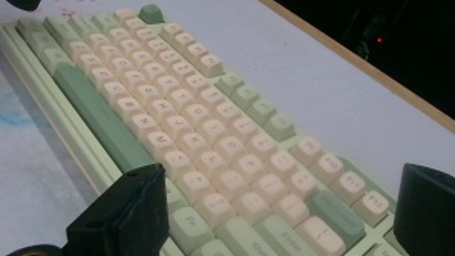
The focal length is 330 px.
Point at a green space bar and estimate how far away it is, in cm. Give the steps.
Pixel: (126, 150)
Edge pixels: (89, 128), (113, 109)
Apparent size = √((113 − 89)² + (128 − 109)²) = 31 px
Real size ≈ 1.9 cm
Distance from the camera = focal length × real size ÷ apparent size = 330 × 1.9 ÷ 31 = 20.2 cm
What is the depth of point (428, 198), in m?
0.087
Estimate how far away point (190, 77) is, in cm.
25.3
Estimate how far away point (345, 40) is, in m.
1.749
